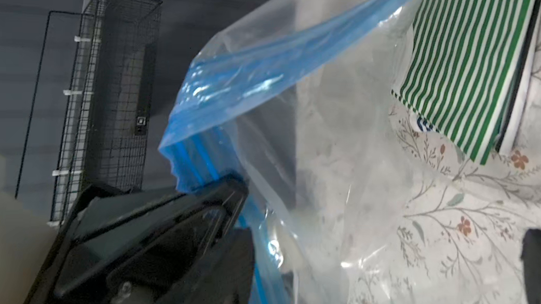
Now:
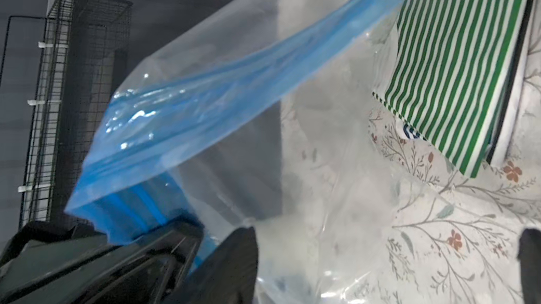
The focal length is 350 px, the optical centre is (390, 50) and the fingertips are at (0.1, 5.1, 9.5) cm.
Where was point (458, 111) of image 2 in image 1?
[469, 104]
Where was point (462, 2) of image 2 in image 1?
[475, 2]
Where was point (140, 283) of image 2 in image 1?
[188, 236]
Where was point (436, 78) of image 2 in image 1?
[449, 73]
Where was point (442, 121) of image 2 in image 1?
[454, 113]
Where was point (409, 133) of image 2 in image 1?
[422, 125]
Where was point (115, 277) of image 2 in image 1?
[176, 223]
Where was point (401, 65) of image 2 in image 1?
[416, 61]
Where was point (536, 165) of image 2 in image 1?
out of view
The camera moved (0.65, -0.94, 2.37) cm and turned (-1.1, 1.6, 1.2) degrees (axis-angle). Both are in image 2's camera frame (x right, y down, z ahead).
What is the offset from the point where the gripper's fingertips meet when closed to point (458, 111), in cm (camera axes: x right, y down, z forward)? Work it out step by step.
Same point in image 1: (469, 104)
Lens distortion: small
With the camera's turn undone = (469, 104) rotated by (1.1, -1.6, -1.2) degrees = (460, 95)
Parallax in y = 95 - 111 = -16 px
Pixels from centre = 95 - 50 = 45 px
Depth = (focal length * move down - pixels from centre * move ahead) / parallax = (350 * (-0.94) - 45 * 2.37) / (-16) = (-329 - 106.65) / (-16) = -435.65 / (-16) = 27.2 cm
Right of the camera ≈ 5.3 cm
Down from the camera ≈ 4.5 cm
Offset = (right, down, depth) - fingertips = (5.3, 4.5, 27.2) - (0.1, 5.1, 9.5) = (5.2, -0.6, 17.7) cm
Between the fingers? no
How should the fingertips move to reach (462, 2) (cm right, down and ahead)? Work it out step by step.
Same point in image 1: (475, 2)
Lens distortion: small
With the camera's turn undone = (475, 2) rotated by (1.1, -1.6, -1.2) degrees = (464, -6)
Parallax in y = -6 - 2 = -8 px, too small to triangulate
Depth by eye ≈ 28.2 cm
Right of the camera ≈ 5.9 cm
Down from the camera ≈ -3.6 cm
Offset = (right, down, depth) - fingertips = (5.9, -3.6, 28.2) - (0.1, 5.1, 9.5) = (5.8, -8.7, 18.7) cm
Between the fingers? no
